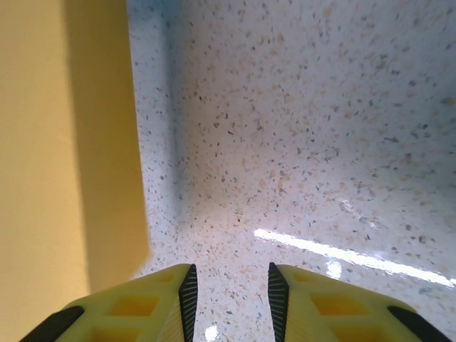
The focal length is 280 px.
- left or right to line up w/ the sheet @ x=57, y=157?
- Left.
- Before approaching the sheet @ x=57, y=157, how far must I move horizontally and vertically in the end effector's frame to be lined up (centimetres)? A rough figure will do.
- 6 cm to the left; 3 cm up.
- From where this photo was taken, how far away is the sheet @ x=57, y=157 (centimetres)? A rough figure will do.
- 10 cm.
